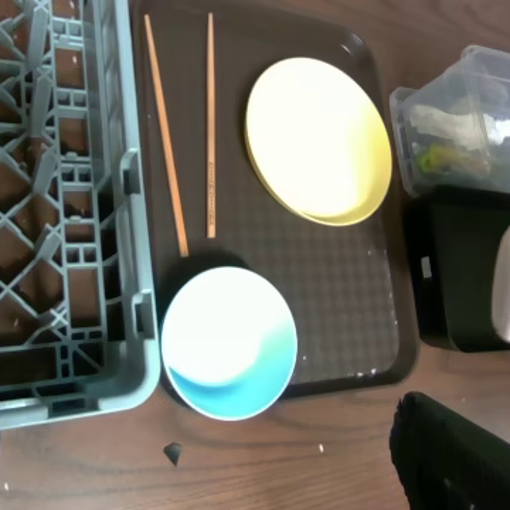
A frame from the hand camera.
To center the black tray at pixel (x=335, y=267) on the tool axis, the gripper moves 0.15 m right and 0.15 m down.
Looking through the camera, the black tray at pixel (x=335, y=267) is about 0.48 m away.
